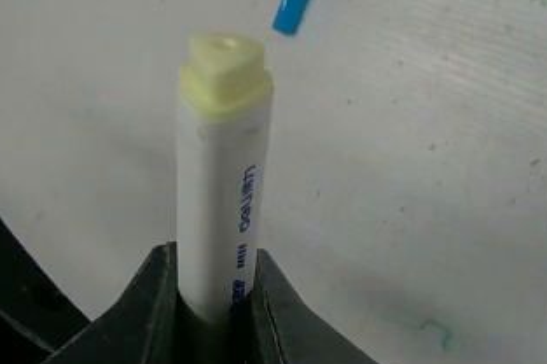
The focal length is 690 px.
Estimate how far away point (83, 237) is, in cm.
44.6
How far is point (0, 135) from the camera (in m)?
0.518
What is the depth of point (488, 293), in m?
0.284
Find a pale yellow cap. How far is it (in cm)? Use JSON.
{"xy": [226, 79], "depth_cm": 9.0}
